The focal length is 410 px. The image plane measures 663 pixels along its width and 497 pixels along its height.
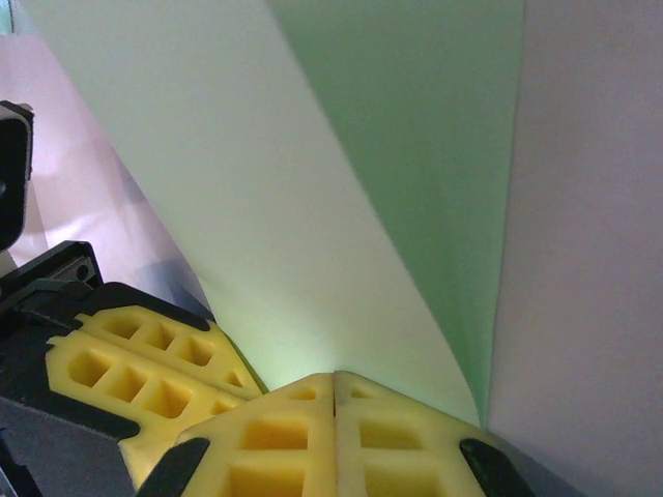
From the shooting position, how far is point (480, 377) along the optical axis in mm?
67

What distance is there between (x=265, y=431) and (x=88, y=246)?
13.4 cm

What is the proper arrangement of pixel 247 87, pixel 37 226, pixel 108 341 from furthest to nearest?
pixel 37 226 > pixel 108 341 > pixel 247 87

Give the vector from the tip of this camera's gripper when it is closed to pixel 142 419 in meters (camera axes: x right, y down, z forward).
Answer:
(-0.049, 0.010, 0.010)

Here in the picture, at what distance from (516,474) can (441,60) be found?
0.193ft

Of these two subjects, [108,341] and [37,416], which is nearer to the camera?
[37,416]

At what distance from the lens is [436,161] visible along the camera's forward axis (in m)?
0.063

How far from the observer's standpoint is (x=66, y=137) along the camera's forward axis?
0.296 meters

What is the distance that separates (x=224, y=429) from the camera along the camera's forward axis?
0.219 feet

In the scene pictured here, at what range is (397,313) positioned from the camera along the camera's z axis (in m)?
0.077

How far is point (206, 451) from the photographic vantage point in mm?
61

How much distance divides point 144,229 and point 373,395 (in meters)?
0.155

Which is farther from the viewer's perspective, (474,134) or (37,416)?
(37,416)

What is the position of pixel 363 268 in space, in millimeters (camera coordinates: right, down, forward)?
(7, 4, 80)

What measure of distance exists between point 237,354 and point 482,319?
92mm

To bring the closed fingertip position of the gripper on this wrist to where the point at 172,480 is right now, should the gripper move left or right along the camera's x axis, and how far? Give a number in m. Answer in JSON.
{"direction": "left", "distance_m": 0.022}

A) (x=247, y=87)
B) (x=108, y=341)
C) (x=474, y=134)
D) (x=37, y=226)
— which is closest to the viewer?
(x=474, y=134)

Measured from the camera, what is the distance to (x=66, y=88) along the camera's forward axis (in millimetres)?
261

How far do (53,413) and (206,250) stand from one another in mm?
57

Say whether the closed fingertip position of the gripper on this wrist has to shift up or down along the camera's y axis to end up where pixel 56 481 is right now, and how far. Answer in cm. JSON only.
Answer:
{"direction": "down", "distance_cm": 3.0}

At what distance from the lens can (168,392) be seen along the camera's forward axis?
116 millimetres

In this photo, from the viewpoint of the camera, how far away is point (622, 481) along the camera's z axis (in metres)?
0.054

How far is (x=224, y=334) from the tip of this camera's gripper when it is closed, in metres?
0.060

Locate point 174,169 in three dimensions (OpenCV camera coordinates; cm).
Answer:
(-4.7, -2.4, 12.3)

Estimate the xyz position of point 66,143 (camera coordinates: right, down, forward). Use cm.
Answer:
(-19.6, -7.9, 30.1)

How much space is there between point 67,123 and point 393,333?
301 mm
